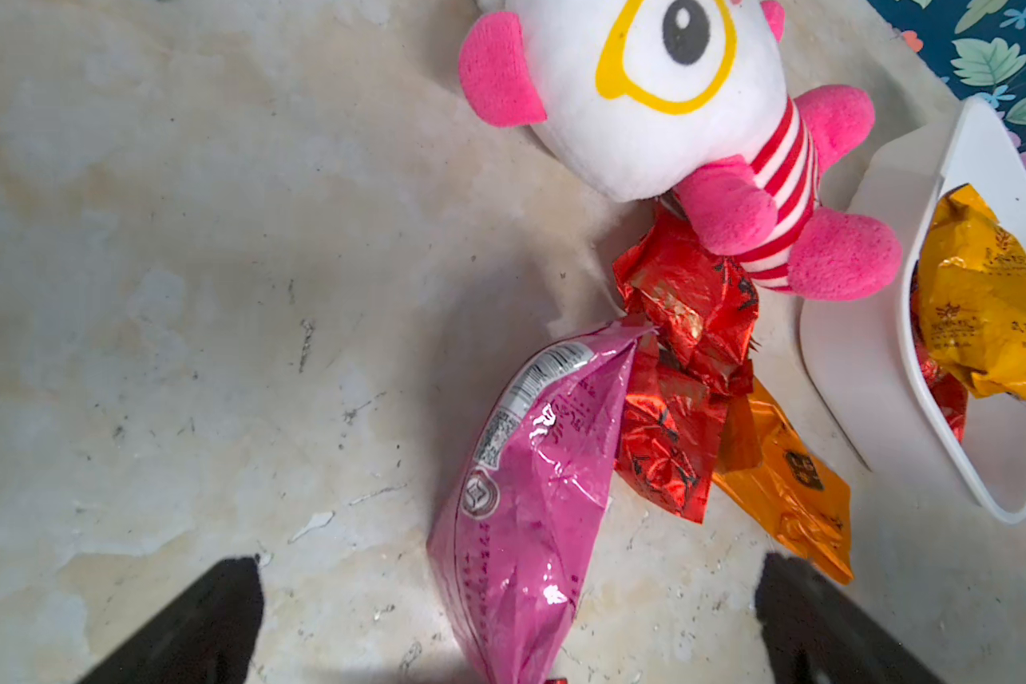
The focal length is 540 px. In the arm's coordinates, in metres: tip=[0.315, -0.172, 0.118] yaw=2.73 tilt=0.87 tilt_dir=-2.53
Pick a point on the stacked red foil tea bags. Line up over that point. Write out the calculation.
Stacked red foil tea bags: at (683, 313)
Where the gripper would land: (360, 508)
Offset right in the picture ≈ 0.126 m
Offset up in the picture ≈ 0.069 m
Picture right, in the arm's axes = (cos(yaw), sin(yaw)) = (cos(2.73), sin(2.73)) = (-0.916, 0.400)
Picture up, in the arm's axes = (-sin(yaw), cos(yaw)) = (-0.400, -0.916)
Move = offset right × picture right + offset up × picture up = 0.126 × (-0.916, 0.400) + 0.069 × (-0.400, -0.916) = (-0.143, -0.013) m
Goal = tip + move = (0.315, -0.172) + (-0.143, -0.013) = (0.172, -0.185) m
Distance to move = √((-0.143)² + (-0.013)²) = 0.144 m
Already lined up (within 0.02 m)? 0.144 ≥ 0.02, so no
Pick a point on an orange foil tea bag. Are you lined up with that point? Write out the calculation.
Orange foil tea bag: at (787, 496)
Where the gripper would land: (360, 508)
Offset right in the picture ≈ 0.206 m
Offset up in the picture ≈ -0.008 m, ignoring height (the point only appears above the landing spot because of the viewpoint)
Picture right, in the arm's axes = (cos(yaw), sin(yaw)) = (cos(2.73), sin(2.73)) = (-0.916, 0.400)
Picture up, in the arm's axes = (-sin(yaw), cos(yaw)) = (-0.400, -0.916)
Move = offset right × picture right + offset up × picture up = 0.206 × (-0.916, 0.400) + (-0.008) × (-0.400, -0.916) = (-0.185, 0.090) m
Goal = tip + move = (0.315, -0.172) + (-0.185, 0.090) = (0.130, -0.082) m
Distance to move = √((-0.185)² + 0.090²) = 0.206 m
Lined up (within 0.02 m)? 0.206 ≥ 0.02, so no
